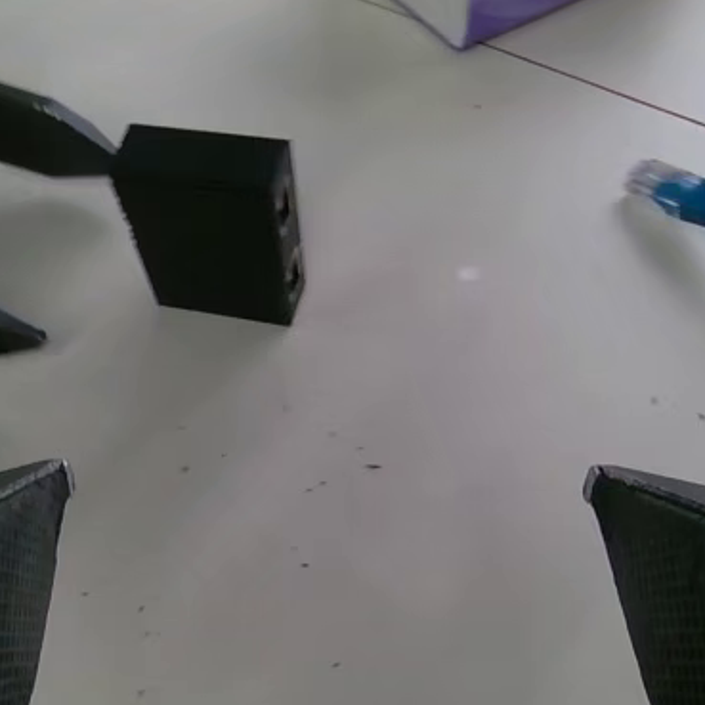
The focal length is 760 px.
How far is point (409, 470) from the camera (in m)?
0.191
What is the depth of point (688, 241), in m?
0.218
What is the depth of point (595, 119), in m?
0.247
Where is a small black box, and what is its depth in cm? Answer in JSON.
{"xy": [209, 199], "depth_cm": 19.6}
